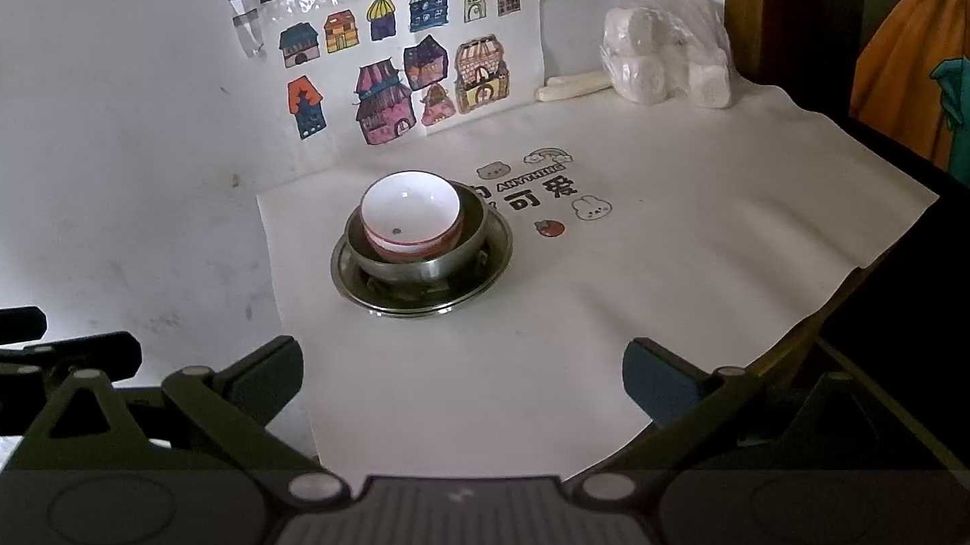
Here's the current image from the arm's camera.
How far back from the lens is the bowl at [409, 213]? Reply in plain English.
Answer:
Close to 17.3 inches.
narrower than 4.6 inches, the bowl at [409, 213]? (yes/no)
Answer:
Yes
